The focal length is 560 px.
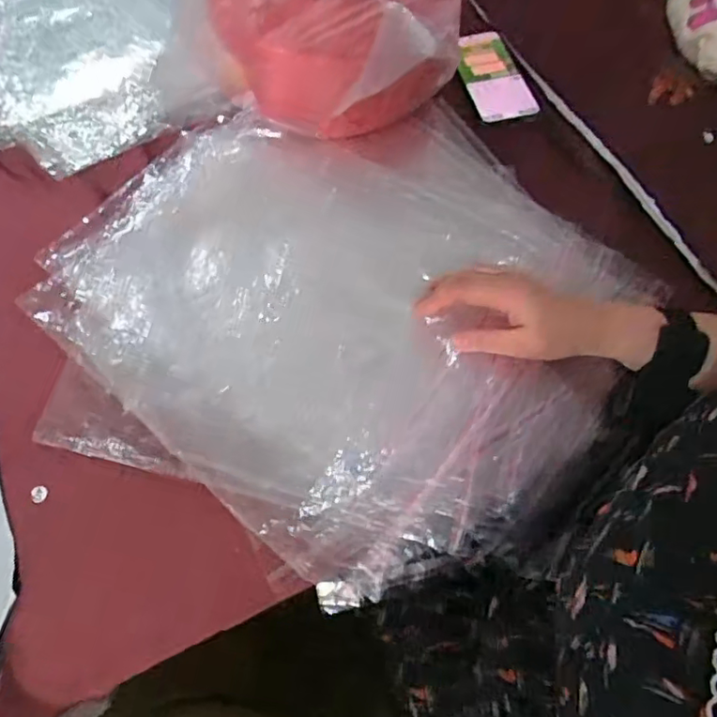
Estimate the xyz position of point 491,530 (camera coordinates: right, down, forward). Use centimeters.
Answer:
(10.6, 13.8, 46.4)

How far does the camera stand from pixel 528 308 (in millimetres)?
501

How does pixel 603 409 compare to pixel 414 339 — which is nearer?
pixel 603 409

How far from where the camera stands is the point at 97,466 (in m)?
0.48

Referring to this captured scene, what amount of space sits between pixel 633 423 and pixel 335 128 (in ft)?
1.48

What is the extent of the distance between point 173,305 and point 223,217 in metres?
0.11

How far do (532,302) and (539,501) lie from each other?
17.0cm

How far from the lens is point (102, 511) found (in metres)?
0.46

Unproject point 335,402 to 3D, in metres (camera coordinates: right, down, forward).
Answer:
(-0.021, 0.038, 0.497)

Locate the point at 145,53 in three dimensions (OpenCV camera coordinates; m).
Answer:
(-0.279, -0.402, 0.707)

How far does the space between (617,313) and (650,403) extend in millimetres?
80

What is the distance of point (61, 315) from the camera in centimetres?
49.6

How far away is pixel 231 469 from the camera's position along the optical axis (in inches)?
18.29

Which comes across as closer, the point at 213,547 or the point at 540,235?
the point at 213,547

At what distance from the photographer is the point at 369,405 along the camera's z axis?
19.66 inches

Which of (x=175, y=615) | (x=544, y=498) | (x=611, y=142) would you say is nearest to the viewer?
(x=175, y=615)

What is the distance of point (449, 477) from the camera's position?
46.8cm

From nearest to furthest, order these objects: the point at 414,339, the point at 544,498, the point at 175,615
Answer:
the point at 175,615
the point at 544,498
the point at 414,339

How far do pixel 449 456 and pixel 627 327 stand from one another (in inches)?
7.45

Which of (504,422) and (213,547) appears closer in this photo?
(213,547)

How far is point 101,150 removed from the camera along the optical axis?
66.4cm

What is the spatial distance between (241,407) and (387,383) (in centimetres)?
13.3

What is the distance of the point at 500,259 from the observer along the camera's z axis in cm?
56.5
